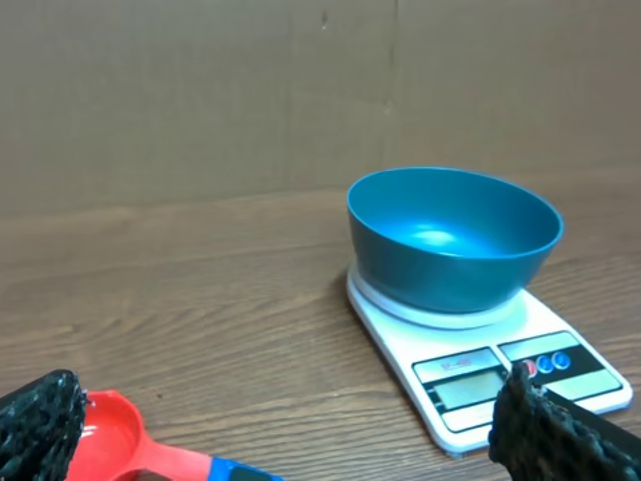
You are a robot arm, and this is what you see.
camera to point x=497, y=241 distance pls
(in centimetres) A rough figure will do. 41 centimetres, roughly.
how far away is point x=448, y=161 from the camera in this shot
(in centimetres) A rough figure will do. It's roughly 69 centimetres from the lens.
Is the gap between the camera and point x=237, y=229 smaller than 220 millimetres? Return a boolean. False
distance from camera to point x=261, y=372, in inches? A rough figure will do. Point x=261, y=372 sits about 13 inches away.
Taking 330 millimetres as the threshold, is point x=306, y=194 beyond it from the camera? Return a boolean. True
